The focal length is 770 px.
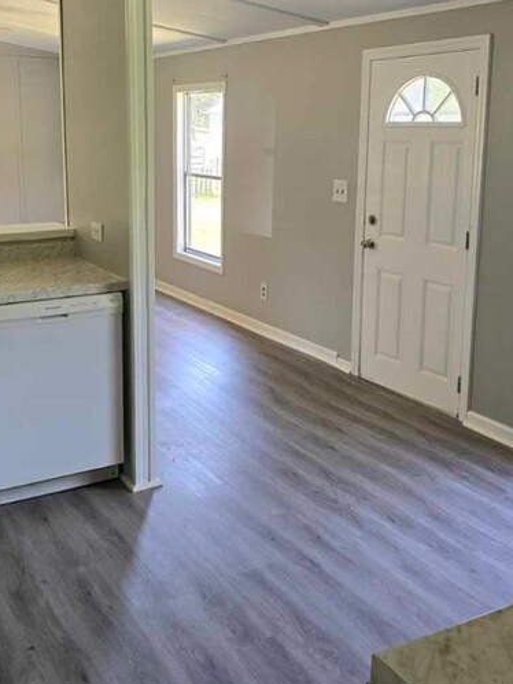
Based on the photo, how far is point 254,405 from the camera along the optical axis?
4.56 metres

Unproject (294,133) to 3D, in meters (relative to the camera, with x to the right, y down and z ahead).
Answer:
(0.27, -1.47, 5.38)

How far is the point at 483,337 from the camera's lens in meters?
4.28

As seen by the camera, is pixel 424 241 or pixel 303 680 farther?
pixel 424 241

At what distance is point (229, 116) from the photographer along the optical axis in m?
6.03

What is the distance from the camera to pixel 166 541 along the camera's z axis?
10.2 ft

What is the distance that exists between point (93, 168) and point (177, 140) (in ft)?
11.2

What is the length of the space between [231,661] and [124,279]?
1598 mm

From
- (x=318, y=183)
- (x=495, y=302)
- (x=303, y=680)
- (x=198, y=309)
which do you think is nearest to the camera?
(x=303, y=680)

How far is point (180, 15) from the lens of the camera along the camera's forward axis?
5.06 meters

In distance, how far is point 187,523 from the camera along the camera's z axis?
3.25m

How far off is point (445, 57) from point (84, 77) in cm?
201

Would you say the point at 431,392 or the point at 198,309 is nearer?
the point at 431,392

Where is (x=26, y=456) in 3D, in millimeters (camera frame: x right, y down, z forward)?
(-985, 489, 3280)

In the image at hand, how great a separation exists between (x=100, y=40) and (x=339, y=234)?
236cm

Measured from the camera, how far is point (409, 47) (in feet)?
14.4

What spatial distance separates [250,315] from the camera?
620cm

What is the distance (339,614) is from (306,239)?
319cm

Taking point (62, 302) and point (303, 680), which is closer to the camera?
point (303, 680)

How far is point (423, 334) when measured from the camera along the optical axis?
4.64 m

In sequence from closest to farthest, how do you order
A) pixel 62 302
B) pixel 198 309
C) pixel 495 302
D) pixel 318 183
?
1. pixel 62 302
2. pixel 495 302
3. pixel 318 183
4. pixel 198 309

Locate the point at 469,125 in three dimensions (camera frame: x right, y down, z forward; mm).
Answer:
(1135, -1157, 4138)

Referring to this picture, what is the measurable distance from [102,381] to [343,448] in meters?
1.36
